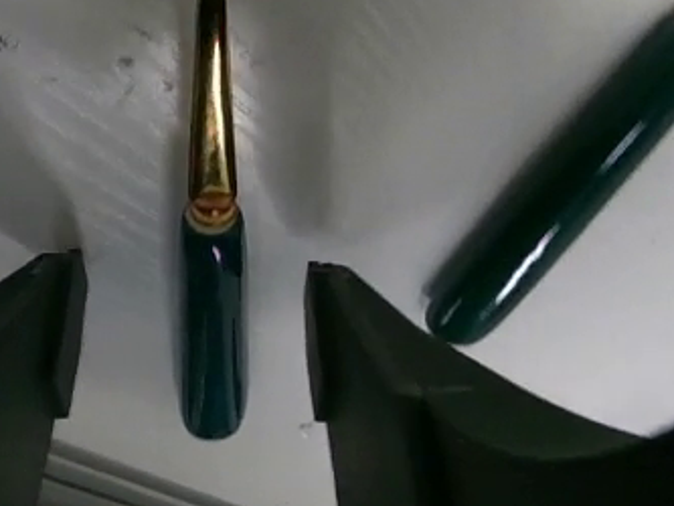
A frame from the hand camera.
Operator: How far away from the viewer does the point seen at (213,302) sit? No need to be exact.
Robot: Around 15 cm.
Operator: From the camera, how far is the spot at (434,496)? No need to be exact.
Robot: Roughly 7 cm.
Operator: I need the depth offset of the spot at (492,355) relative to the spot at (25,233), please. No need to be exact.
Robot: The spot at (492,355) sits 6 cm further back.
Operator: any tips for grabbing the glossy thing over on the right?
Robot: grip firmly but gently, it looks slippery
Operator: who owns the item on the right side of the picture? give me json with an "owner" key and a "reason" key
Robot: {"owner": null, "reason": "can't tell who owns it from a photo"}
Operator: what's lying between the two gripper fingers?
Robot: a dark green handle with a gold neck
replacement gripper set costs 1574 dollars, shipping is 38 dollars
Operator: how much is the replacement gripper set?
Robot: 1574 dollars
